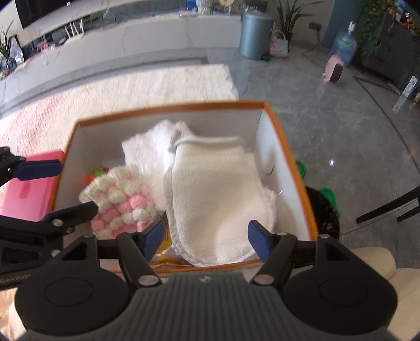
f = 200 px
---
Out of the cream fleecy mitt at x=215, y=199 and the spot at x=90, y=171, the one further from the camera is the spot at x=90, y=171.
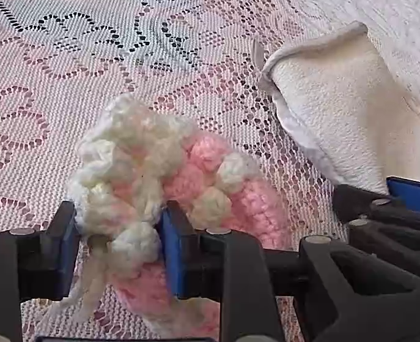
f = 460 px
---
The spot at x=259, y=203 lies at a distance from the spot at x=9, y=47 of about 16.1 cm.
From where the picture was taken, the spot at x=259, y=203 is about 17.0 cm away.
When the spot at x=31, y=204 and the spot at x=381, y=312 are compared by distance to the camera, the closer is the spot at x=381, y=312.
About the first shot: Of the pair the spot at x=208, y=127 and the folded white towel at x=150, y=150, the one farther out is the spot at x=208, y=127.
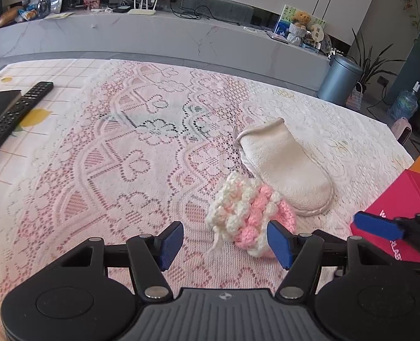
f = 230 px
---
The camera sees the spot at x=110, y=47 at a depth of 139.0 cm.
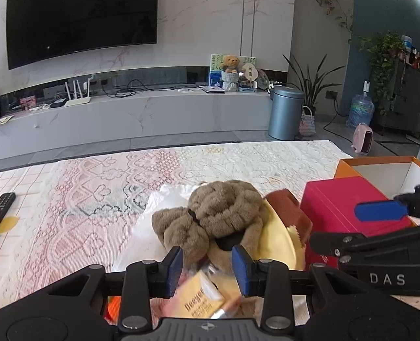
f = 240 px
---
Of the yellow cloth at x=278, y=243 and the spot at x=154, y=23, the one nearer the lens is the yellow cloth at x=278, y=243.
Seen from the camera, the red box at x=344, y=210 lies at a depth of 24.5 cm.
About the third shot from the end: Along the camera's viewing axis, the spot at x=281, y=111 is 24.8 cm out.
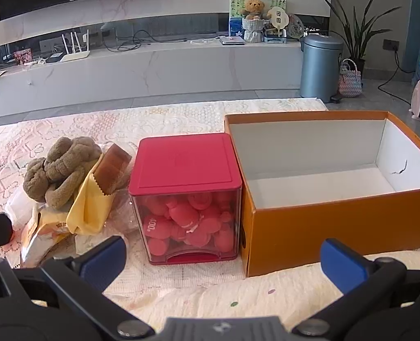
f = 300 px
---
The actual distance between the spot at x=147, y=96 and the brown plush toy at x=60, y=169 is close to 159.9 cm.
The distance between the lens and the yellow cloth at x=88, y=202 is 33.6 cm.
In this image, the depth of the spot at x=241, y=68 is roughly 182.6 cm.
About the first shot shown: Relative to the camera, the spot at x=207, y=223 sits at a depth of 21.5 cm.
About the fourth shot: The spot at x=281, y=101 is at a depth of 169.7 cm.
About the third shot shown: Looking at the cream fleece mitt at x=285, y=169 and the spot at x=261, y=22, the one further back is the spot at x=261, y=22.
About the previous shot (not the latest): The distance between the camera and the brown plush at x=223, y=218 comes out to 24.5 cm.
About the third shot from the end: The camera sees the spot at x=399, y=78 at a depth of 168.9 cm.
